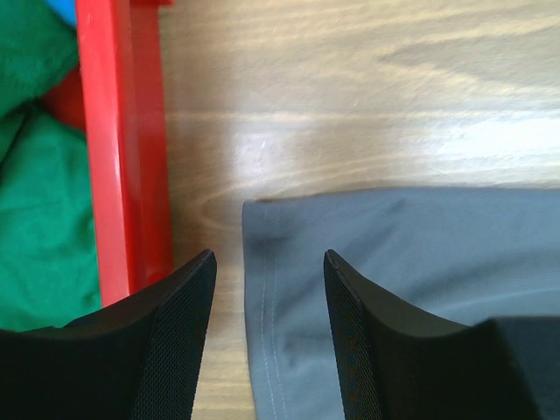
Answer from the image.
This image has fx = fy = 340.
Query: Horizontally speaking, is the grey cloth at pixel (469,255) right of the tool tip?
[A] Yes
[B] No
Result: A
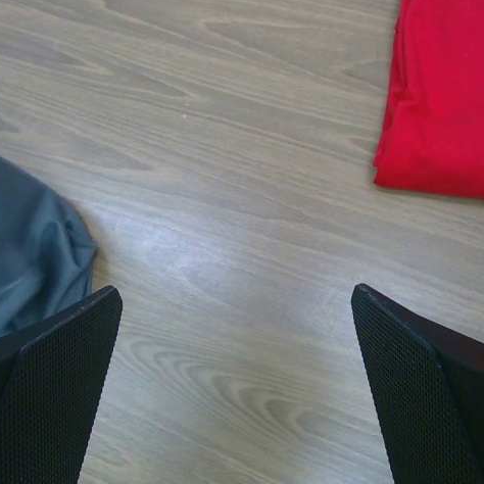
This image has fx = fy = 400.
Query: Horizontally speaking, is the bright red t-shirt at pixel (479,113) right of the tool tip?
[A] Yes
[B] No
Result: A
